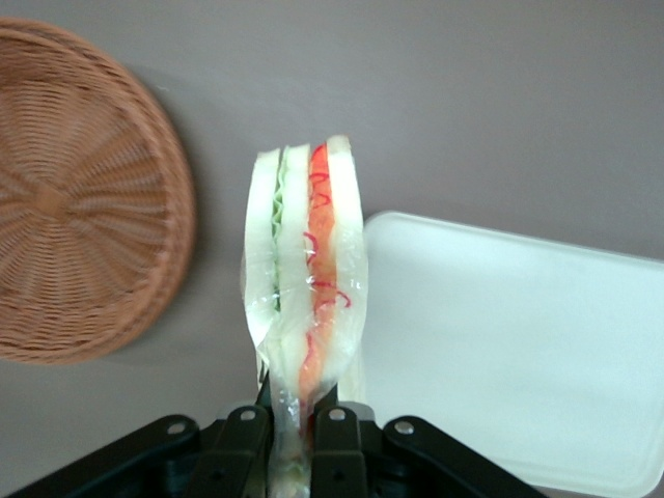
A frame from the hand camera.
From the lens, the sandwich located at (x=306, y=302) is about 13.6 centimetres away.
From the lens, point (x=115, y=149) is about 37.2 centimetres away.
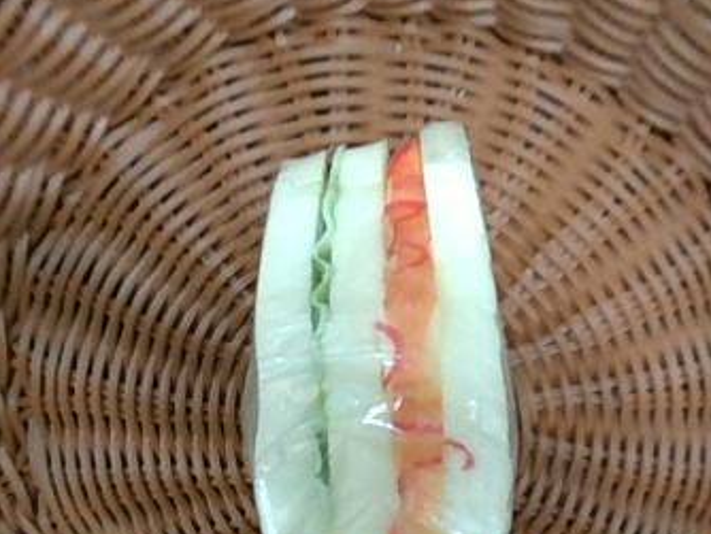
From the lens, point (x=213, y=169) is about 24.0 centimetres away.
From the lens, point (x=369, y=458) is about 14.4 centimetres away.
